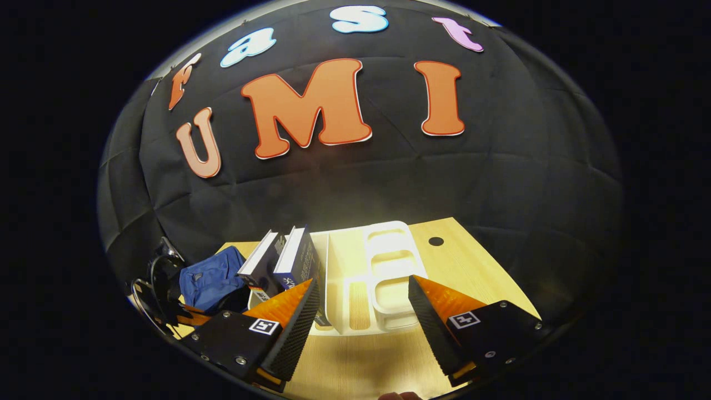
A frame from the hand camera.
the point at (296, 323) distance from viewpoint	0.079 metres
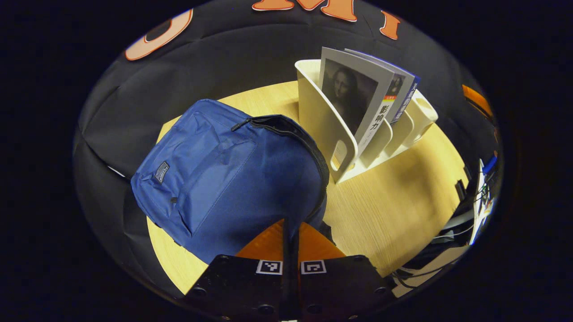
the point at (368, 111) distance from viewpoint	0.174 metres
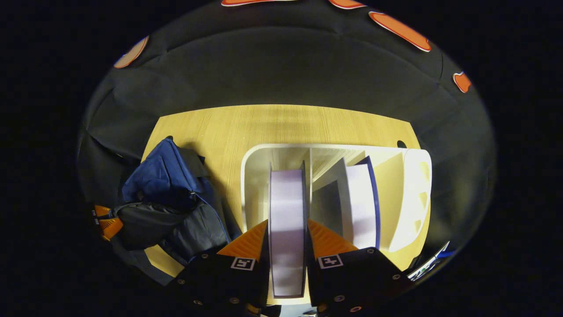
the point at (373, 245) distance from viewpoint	0.098 metres
